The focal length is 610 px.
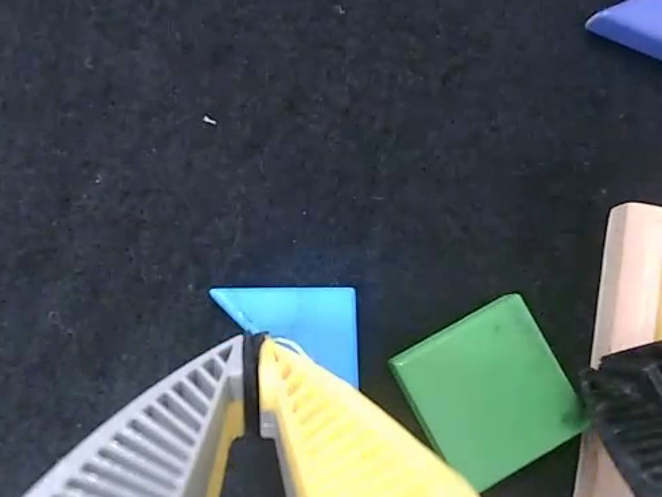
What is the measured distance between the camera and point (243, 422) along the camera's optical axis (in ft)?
0.402

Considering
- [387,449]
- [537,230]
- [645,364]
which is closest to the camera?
[387,449]

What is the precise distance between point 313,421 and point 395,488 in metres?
0.021

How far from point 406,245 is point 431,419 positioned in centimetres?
4.2

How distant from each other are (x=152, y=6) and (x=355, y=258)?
0.270 feet

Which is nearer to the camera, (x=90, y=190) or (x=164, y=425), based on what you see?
(x=164, y=425)

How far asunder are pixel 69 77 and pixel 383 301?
96mm

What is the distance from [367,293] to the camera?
0.494ft

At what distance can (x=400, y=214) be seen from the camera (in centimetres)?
15.5

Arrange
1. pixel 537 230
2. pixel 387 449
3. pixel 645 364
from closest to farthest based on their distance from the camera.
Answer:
1. pixel 387 449
2. pixel 645 364
3. pixel 537 230

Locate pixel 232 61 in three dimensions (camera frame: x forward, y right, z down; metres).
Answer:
(0.155, -0.025, -0.048)

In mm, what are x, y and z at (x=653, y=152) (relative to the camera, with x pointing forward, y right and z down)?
(167, 83, -25)

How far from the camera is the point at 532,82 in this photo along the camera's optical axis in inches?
6.50

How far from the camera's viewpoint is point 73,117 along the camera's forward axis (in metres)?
0.147

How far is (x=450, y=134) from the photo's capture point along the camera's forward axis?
0.525ft

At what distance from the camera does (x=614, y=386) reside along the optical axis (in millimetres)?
137

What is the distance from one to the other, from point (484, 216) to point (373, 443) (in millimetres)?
78

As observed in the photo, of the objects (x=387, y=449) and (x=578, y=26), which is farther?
(x=578, y=26)

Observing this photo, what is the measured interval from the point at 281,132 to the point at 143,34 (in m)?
0.043

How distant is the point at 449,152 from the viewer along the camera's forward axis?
15.9cm

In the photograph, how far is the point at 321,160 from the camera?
15.4cm

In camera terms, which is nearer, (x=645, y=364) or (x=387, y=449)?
(x=387, y=449)

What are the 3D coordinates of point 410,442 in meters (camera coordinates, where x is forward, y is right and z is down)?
(0.099, 0.013, 0.031)
